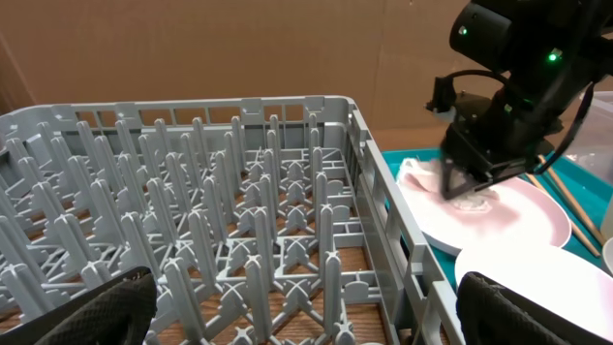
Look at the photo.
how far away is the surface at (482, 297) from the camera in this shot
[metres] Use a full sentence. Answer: The distance from the camera to the surface at (482, 297) comes out to 0.083 m.
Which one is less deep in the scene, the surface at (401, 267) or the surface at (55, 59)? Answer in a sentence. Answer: Out of the surface at (401, 267) and the surface at (55, 59), closest to the camera is the surface at (401, 267).
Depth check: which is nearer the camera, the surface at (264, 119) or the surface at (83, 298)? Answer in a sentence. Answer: Checking the surface at (264, 119) against the surface at (83, 298), the one with less depth is the surface at (83, 298).
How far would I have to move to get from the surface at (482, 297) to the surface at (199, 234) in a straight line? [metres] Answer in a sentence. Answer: The distance from the surface at (482, 297) to the surface at (199, 234) is 0.213 m.
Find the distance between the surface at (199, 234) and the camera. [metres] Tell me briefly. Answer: The scene depth at the surface at (199, 234) is 0.249 m.
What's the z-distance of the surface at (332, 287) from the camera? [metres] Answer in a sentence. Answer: The surface at (332, 287) has a depth from the camera of 0.223 m.
